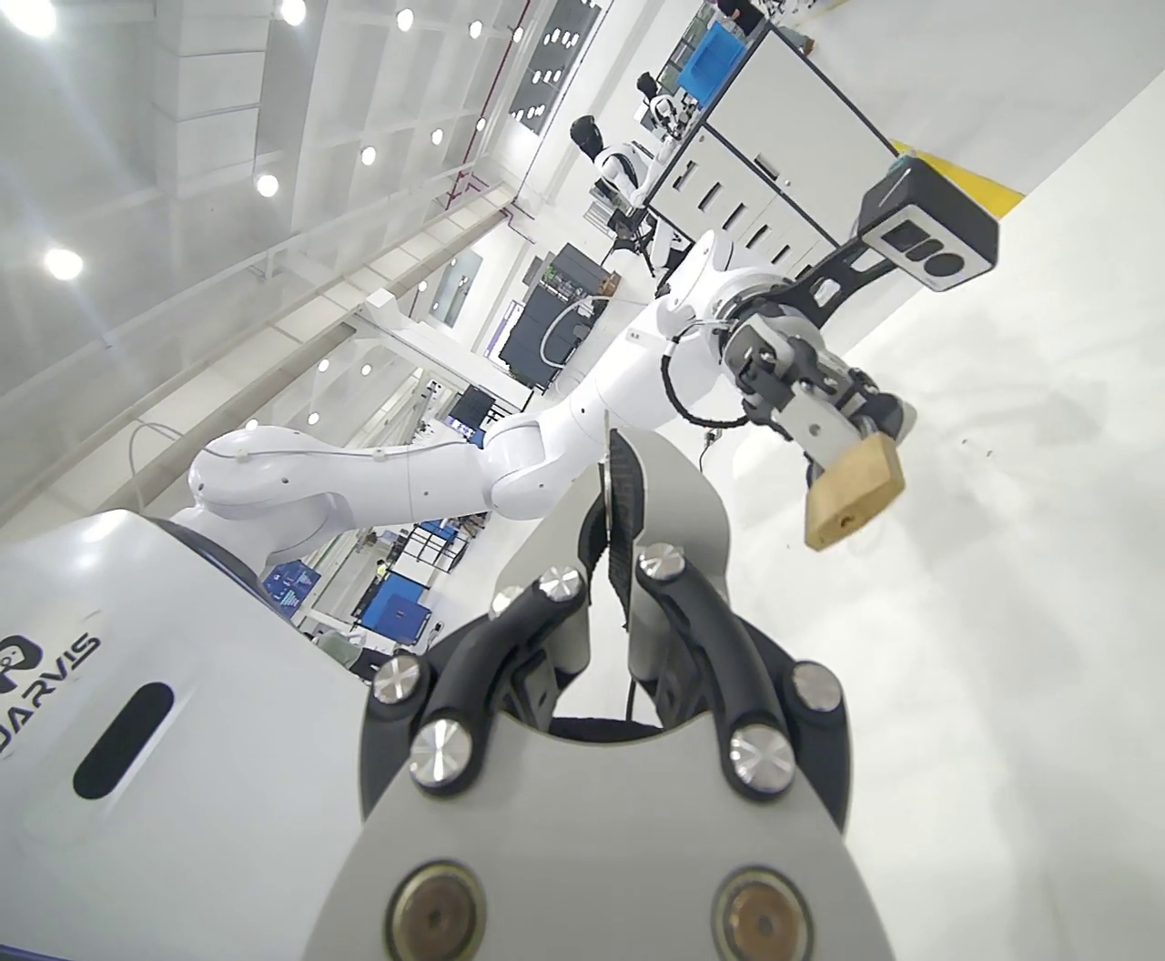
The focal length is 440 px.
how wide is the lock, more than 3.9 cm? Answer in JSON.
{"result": false}
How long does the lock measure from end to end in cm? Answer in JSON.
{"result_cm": 4.7}
